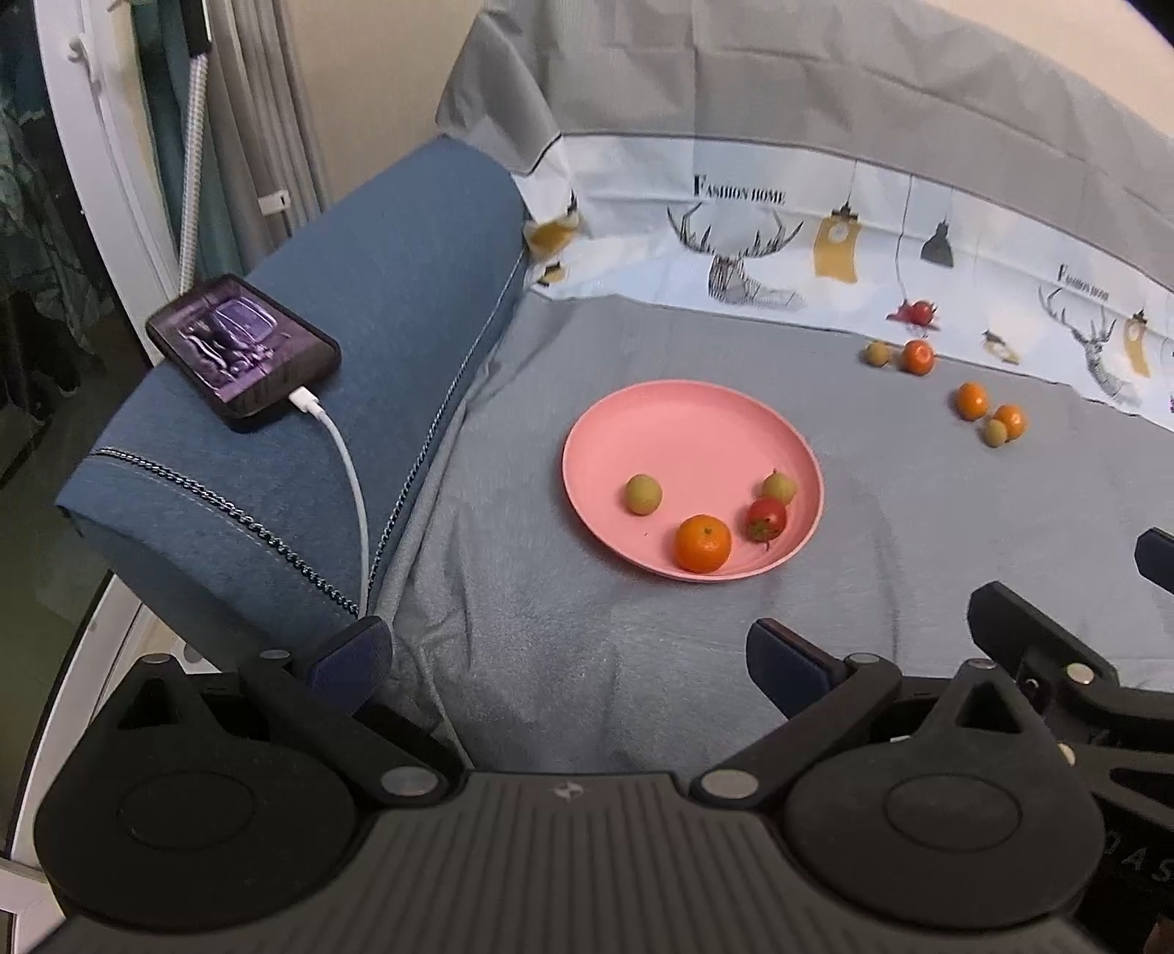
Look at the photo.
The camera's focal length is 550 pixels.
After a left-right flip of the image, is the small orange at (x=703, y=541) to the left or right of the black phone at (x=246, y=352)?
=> left
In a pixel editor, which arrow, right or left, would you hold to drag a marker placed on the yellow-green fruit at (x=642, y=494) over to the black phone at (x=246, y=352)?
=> left
